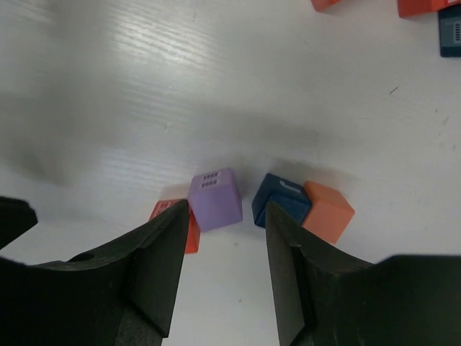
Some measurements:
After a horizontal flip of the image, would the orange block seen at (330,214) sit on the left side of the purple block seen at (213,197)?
Yes
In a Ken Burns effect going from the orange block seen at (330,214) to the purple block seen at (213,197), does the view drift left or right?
Left
